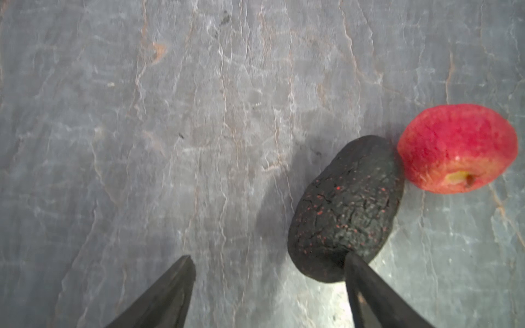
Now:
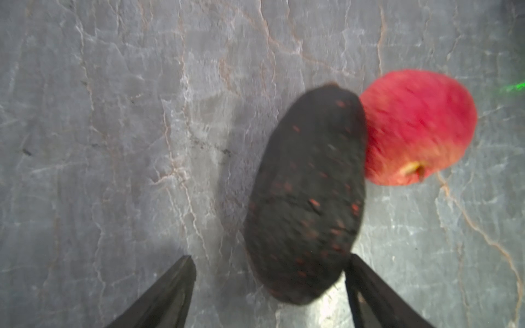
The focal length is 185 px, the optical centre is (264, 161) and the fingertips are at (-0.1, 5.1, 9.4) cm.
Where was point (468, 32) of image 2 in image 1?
out of view
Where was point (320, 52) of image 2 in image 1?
[397, 84]
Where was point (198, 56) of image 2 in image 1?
[302, 79]
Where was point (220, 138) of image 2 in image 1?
[315, 142]
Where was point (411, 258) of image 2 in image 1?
[466, 263]
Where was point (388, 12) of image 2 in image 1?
[457, 56]
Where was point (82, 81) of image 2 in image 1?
[220, 90]
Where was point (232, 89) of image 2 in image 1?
[325, 106]
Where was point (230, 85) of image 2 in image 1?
[324, 103]
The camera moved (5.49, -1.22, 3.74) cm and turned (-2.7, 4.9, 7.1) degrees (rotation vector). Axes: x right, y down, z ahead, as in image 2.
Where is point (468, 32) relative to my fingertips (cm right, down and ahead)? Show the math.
Match in image 1: out of view, so can't triangulate
Estimated depth ≈ 15.0 cm
Right of the camera ≈ 16.6 cm
Down from the camera ≈ -9.9 cm
Offset = (right, down, depth) - fingertips = (16.6, -9.9, 15.0) - (-0.1, 5.1, 9.4) = (16.7, -15.0, 5.6) cm
Between the fingers? no
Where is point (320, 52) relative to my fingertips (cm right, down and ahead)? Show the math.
Match in image 1: (397, 84)
Lens distortion: small
Without the rotation = (397, 84) rotated by (2.7, -4.9, -7.1) degrees = (367, 63)
Shift in x = 367 - 320 = 47 px
Pixels from centre = 367 - 264 = 103 px
Depth = (focal length * move right - pixels from centre * move ahead) / shift = (185 * 5.49 - 103 * 3.74) / 47 = (1015.65 - 385.22) / 47 = 630.43 / 47 = 13.4 cm
Right of the camera ≈ 4.1 cm
Down from the camera ≈ -7.4 cm
Offset = (right, down, depth) - fingertips = (4.1, -7.4, 13.4) - (-0.1, 5.1, 9.4) = (4.2, -12.5, 4.0) cm
Between the fingers? no
